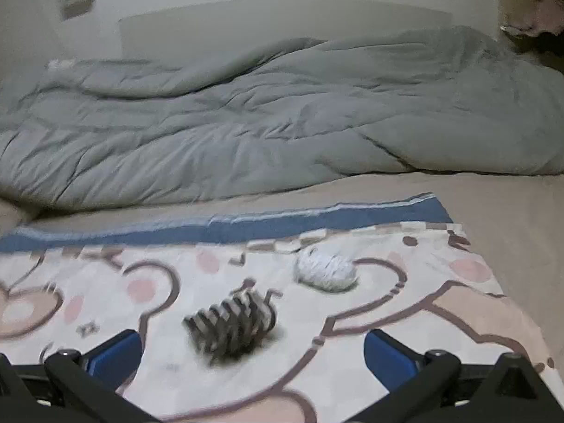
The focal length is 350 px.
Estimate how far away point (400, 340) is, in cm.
35.1
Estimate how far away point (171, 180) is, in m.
0.666
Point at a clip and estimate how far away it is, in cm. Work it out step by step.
Position in the image: (232, 325)
Edges: (195, 347), (273, 305)
Apparent size = √((273 - 195)² + (347 - 305)²) = 89 px
True size ≈ 9.9 cm
Distance from the camera = focal length × true size / apparent size = 350 × 9.9 / 89 = 38.9 cm
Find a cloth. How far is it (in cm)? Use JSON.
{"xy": [411, 324], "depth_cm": 36.4}
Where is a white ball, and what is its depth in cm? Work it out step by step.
Position in the image: (326, 272)
Edges: (296, 258), (357, 281)
Apparent size = √((357 - 296)² + (281 - 258)²) = 65 px
True size ≈ 8.4 cm
Distance from the camera = focal length × true size / apparent size = 350 × 8.4 / 65 = 45.2 cm
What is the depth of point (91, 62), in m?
0.887
